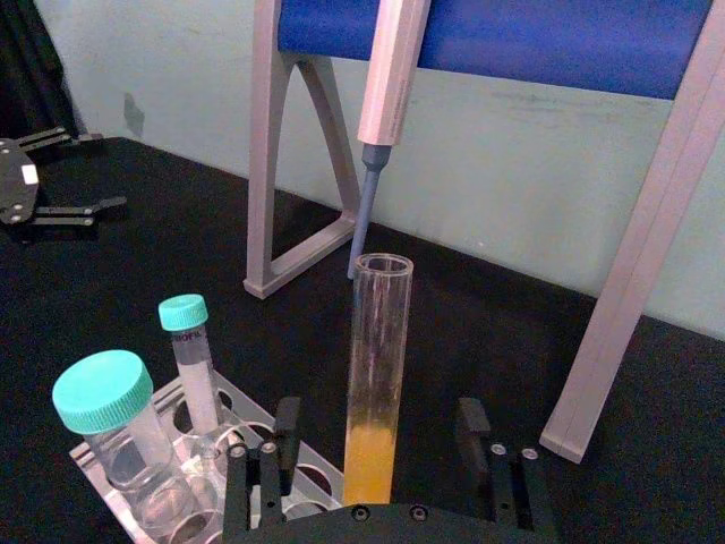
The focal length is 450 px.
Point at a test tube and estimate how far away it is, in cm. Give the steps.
Pixel: (381, 288)
Edge pixels: (349, 377), (401, 382)
Apparent span = sqrt((401 - 349)^2 + (382 - 377)^2) = 52 px
True span ≈ 1.7 cm
Depth = focal length * true span / apparent span = 450 * 1.7 / 52 = 14.7 cm
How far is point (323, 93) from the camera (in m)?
0.388
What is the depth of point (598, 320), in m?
0.243
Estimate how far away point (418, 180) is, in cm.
46.3
